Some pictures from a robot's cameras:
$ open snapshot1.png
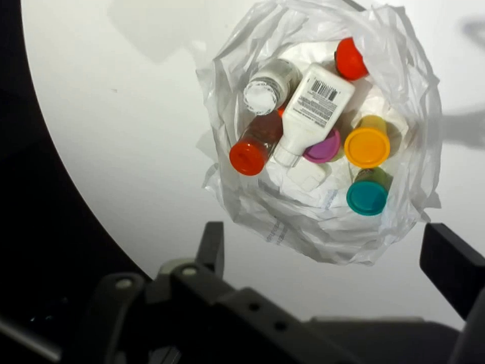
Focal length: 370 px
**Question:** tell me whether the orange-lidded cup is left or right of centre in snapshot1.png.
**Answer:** right

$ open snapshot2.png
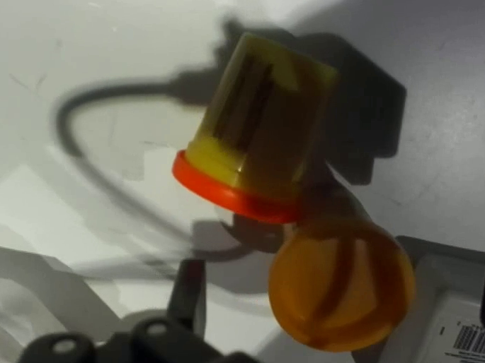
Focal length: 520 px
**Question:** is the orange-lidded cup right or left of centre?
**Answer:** right

